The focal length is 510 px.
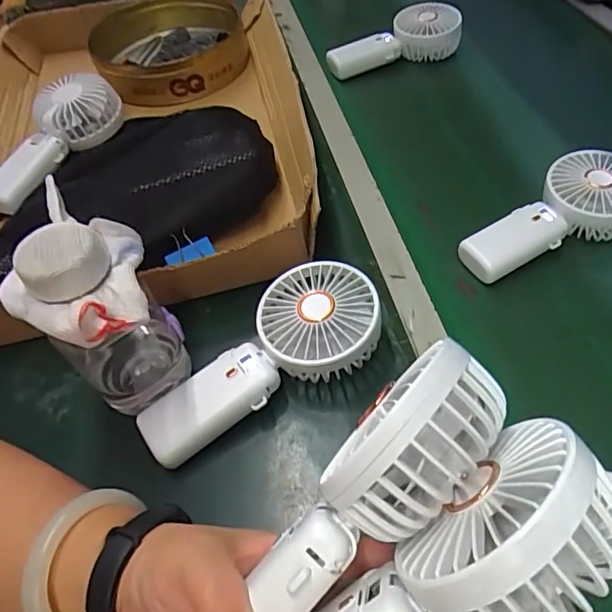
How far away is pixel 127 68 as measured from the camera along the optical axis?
58.5 centimetres

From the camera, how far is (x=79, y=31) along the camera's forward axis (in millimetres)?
657

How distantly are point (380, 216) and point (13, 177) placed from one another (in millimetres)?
349

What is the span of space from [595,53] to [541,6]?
3.92 inches

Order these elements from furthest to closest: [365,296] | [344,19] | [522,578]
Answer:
[344,19] > [365,296] > [522,578]

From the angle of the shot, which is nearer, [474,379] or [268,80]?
[474,379]

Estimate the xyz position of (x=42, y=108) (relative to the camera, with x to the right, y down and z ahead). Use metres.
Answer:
(-0.265, -0.202, 0.547)

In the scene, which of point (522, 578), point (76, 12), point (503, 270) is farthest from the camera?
point (76, 12)

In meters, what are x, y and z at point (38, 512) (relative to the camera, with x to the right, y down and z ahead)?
(-0.140, 0.109, 0.290)

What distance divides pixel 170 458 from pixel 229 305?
136 millimetres

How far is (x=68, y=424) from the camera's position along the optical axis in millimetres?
394

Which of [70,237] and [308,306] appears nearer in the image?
[70,237]

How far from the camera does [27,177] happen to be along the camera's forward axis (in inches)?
20.30

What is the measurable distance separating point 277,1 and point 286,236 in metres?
0.54

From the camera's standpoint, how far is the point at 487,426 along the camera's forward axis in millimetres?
199

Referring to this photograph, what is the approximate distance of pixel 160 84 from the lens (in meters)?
0.59

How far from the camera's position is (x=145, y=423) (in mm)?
361

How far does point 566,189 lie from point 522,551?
380 millimetres

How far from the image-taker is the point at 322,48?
3.388 feet

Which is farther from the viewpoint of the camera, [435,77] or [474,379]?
[435,77]

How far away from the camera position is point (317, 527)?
0.717 feet

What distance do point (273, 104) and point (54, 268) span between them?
14.60 inches

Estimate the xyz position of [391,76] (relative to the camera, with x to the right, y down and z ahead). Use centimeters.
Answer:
(11.6, -30.8, 67.5)
